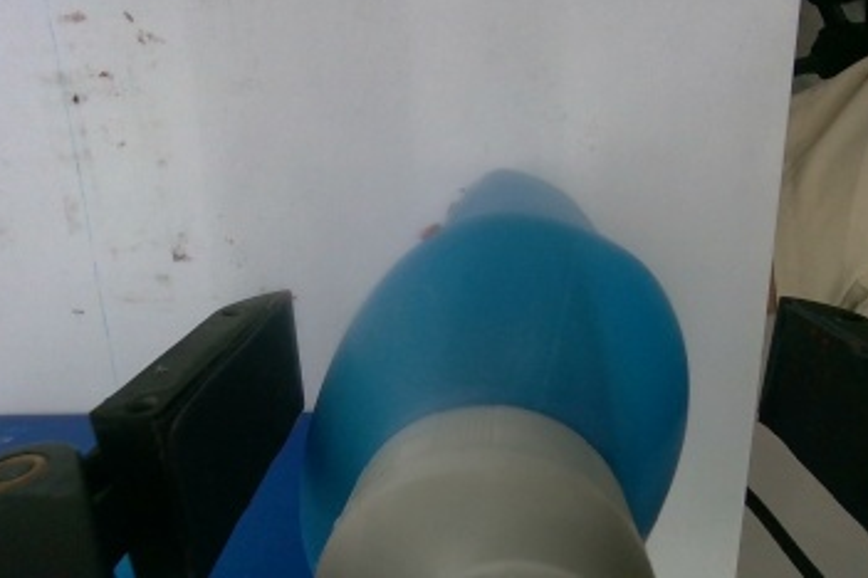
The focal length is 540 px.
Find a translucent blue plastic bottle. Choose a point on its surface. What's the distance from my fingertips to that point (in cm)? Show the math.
Where the fingertips would meet: at (520, 318), depth: about 11.4 cm
Translucent blue plastic bottle: at (515, 317), depth: about 6.3 cm
Ahead = object depth - fingertip depth = 6.3 - 11.4 = -5.1 cm
Right of the fingertips: about -0.5 cm
Down from the fingertips: about -0.3 cm
Total distance = sqrt(ahead^2 + right^2 + down^2) = sqrt((-5.1)^2 + (-0.5)^2 + (-0.3)^2) = 5.1 cm
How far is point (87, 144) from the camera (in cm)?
21.8
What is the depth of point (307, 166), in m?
0.22
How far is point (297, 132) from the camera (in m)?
0.21
